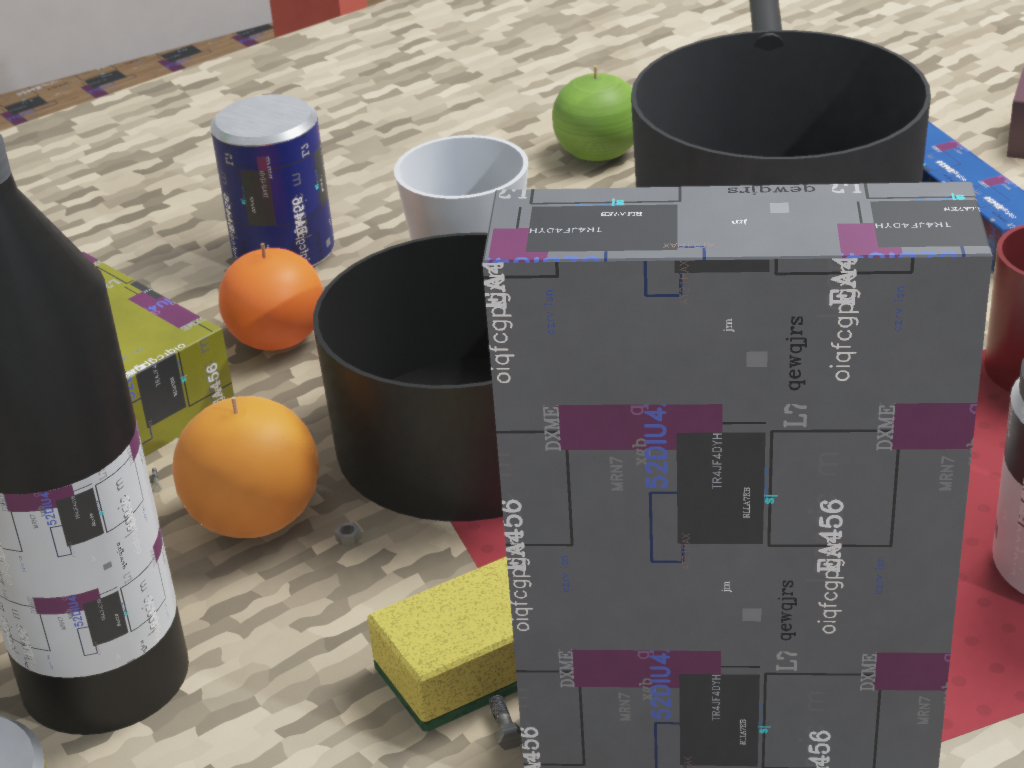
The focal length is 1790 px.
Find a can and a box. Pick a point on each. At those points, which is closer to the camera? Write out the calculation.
Can: pixel (273, 177), depth ≈ 122.1 cm
Box: pixel (735, 467), depth ≈ 73.4 cm
Comparison: 73.4 < 122.1
Closer: box
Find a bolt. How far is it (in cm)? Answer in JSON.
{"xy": [504, 724], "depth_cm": 88.0}
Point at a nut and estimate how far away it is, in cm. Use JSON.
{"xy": [347, 534], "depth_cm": 102.5}
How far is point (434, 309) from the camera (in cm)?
113.5
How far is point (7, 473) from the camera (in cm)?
81.2
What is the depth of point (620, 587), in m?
0.775
